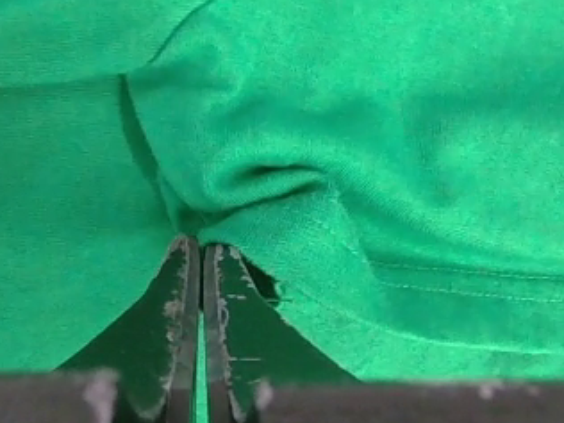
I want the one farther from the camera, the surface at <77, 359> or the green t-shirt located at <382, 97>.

The green t-shirt located at <382, 97>.

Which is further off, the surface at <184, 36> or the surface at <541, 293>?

The surface at <541, 293>.

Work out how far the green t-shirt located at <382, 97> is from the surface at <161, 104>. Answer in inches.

2.2 inches.

